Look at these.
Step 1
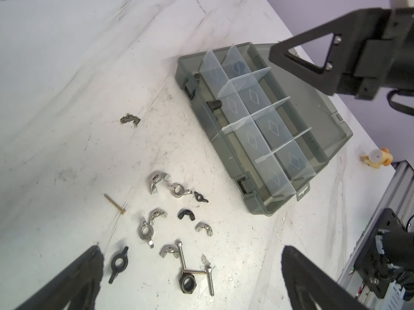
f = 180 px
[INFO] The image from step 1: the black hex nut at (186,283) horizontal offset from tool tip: left: 0.009 metres
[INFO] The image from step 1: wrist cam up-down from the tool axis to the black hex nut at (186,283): down: 0.180 metres
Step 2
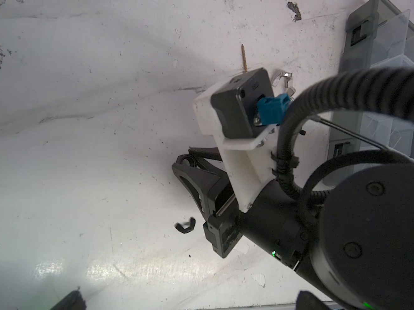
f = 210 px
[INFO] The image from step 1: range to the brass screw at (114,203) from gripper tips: 0.201 metres
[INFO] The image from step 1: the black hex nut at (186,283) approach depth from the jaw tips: 0.090 metres
